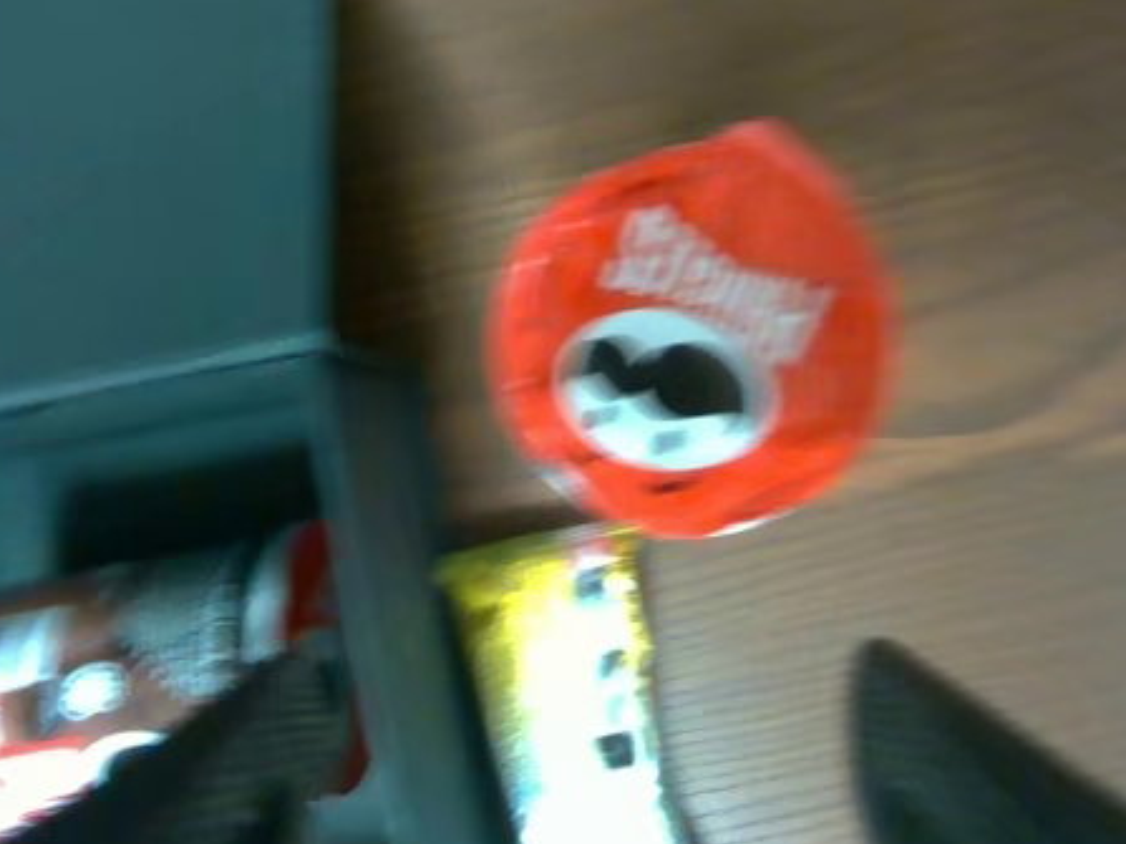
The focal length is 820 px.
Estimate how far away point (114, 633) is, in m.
0.18
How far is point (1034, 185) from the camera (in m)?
0.24
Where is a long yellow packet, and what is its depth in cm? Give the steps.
Pixel: (545, 595)
Opposite edges: (483, 719), (650, 690)
Span in the image = sqrt((650 - 483)^2 + (719 - 690)^2) = 169 px
Actual span: about 4.7 cm
Distance = focal length * actual span / span in the image = 820 * 4.7 / 169 = 22.8 cm
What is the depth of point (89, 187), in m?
0.20
